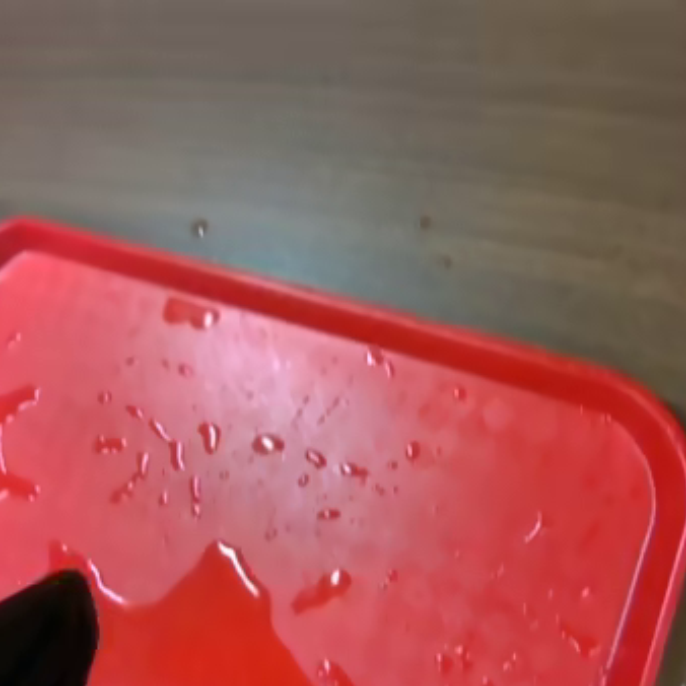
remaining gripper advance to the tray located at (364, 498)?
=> 15.8 centimetres
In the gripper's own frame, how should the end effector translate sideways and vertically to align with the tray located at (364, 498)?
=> left 2.0 centimetres and down 9.7 centimetres
